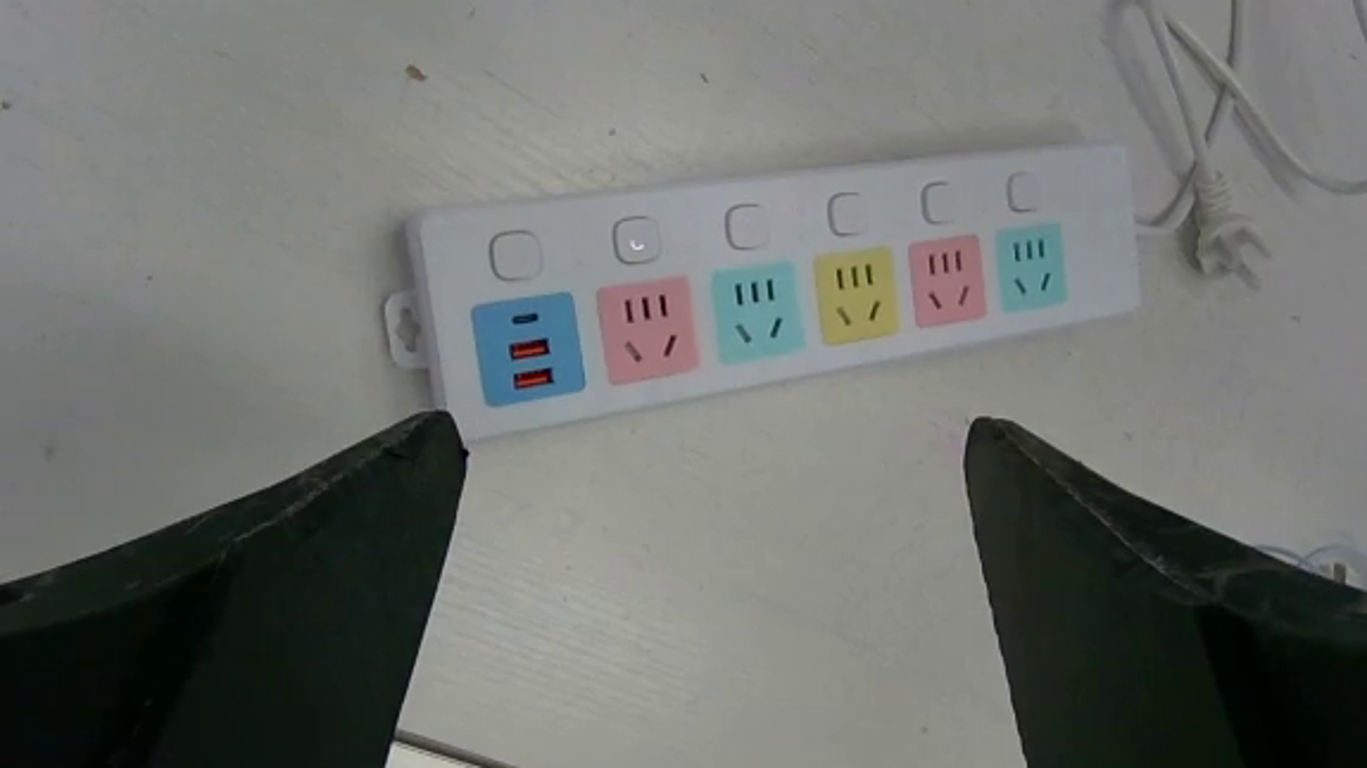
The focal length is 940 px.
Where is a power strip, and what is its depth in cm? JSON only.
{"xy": [574, 307], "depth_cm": 31.5}
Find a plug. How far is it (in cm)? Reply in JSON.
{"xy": [1223, 243], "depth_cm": 44.2}
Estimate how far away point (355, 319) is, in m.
0.318
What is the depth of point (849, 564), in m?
0.398
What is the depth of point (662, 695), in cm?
36.8
